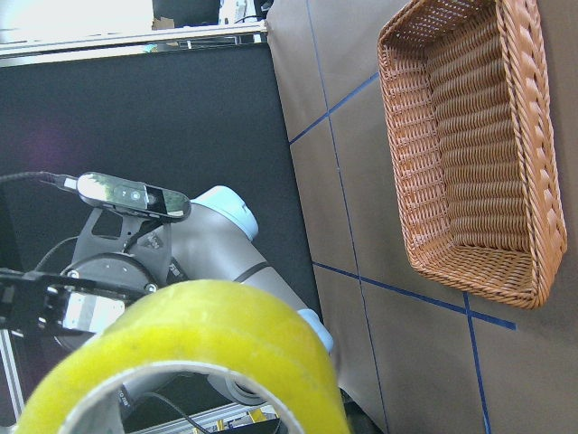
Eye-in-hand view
nearer the camera? the point at (399, 298) or the point at (64, 74)
a. the point at (399, 298)
b. the point at (64, 74)
a
Report the point-to-point distance between the point at (312, 180) and the point at (465, 247).
a. 0.40 metres
b. 0.69 metres
b
Need to know if the point at (26, 53) is further from the camera than the point at (362, 183).
a. No
b. Yes
b
